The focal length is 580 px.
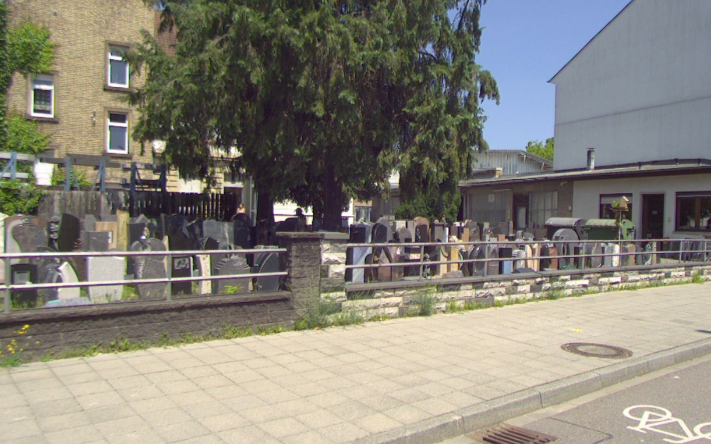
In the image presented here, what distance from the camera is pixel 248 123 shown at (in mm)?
11870

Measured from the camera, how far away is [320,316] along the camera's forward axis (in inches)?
284

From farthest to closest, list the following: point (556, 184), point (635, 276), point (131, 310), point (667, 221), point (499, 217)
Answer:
point (499, 217), point (556, 184), point (667, 221), point (635, 276), point (131, 310)

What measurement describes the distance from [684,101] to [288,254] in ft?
88.9

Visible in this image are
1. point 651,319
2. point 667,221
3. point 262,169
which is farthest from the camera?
point 667,221

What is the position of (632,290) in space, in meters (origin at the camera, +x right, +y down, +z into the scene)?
(5.62, 1.33, 11.55)

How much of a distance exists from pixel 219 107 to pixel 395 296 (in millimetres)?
5840

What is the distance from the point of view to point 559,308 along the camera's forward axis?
360 inches

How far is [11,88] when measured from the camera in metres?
26.3

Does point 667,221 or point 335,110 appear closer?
point 335,110

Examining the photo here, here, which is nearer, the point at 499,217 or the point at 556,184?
the point at 556,184

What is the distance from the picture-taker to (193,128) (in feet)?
47.1

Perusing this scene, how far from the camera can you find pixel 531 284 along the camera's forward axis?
9.93m

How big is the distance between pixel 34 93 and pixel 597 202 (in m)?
26.0

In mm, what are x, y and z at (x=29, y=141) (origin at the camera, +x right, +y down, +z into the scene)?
(-14671, -3490, 26500)

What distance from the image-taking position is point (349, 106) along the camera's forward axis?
1124 cm

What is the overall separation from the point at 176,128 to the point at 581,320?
10.0 metres

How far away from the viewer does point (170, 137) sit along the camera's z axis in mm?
15394

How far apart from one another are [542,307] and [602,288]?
2.93 m

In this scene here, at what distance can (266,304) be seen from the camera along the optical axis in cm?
679

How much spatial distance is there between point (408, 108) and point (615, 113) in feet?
78.4

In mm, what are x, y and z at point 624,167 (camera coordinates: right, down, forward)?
(12515, -2425, 26575)

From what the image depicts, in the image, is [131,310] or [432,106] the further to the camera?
[432,106]
